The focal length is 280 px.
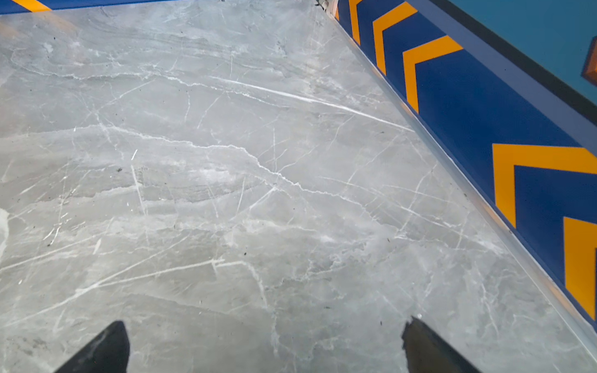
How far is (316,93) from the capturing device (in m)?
0.319

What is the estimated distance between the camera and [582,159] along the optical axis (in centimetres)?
24.8

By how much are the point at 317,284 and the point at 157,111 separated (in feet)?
0.729

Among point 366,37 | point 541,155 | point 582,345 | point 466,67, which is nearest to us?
point 582,345

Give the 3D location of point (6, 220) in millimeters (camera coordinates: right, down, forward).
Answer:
(-225, 25, 190)

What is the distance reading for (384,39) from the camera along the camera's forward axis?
0.422 meters

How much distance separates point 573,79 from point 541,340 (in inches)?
7.26

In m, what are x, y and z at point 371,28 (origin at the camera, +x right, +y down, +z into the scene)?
(0.111, -0.232, 0.442)

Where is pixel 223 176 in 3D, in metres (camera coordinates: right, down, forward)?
(-0.068, -0.009, 0.240)

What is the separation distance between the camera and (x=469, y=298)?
21.4 centimetres

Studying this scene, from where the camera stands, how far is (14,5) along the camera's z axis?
36.5cm

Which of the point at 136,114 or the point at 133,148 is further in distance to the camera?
the point at 136,114

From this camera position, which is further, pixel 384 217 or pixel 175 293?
pixel 384 217

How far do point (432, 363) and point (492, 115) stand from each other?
293 mm

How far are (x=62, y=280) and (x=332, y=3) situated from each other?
0.554 m

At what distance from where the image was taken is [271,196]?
0.236m

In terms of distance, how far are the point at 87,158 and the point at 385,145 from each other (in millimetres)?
281

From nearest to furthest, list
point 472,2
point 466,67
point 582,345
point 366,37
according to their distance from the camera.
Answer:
point 582,345
point 472,2
point 466,67
point 366,37

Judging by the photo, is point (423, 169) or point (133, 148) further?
point (423, 169)

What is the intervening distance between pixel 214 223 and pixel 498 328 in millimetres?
208

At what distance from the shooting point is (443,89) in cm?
35.1

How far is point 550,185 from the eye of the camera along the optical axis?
0.272 meters

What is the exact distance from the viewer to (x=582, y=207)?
25.5 centimetres
